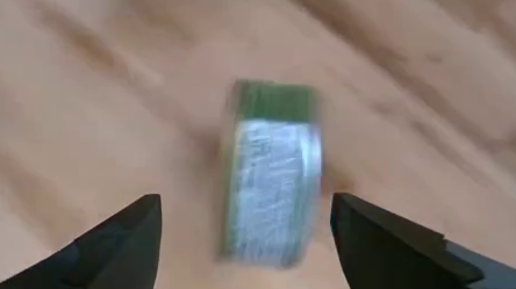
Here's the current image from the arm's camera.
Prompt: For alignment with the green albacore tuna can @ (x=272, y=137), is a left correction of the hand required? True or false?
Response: False.

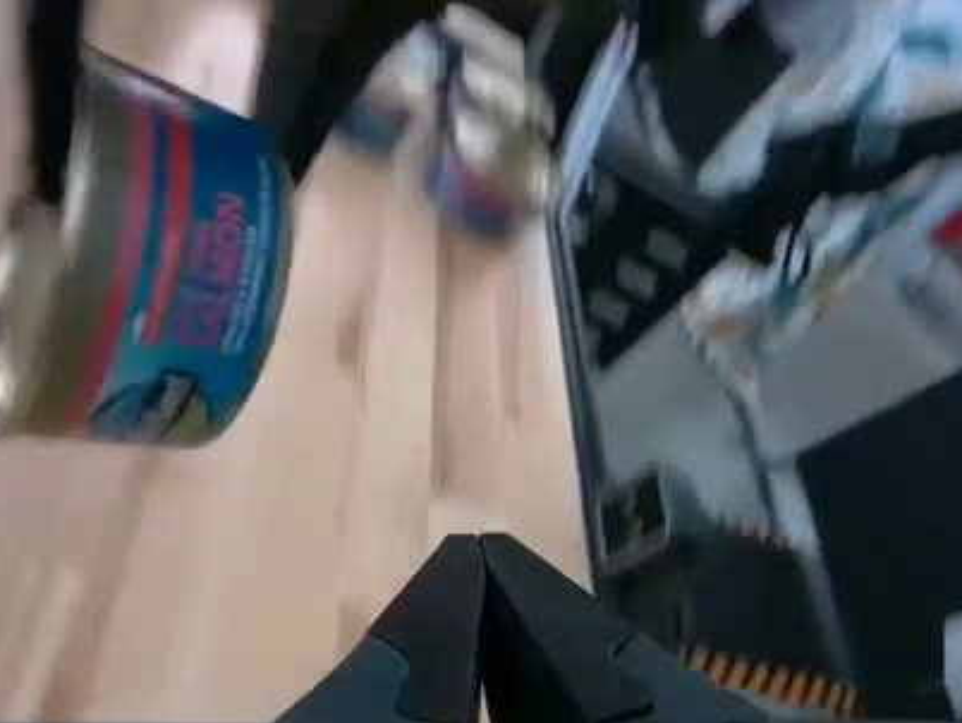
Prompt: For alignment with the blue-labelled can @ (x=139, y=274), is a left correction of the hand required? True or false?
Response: True.

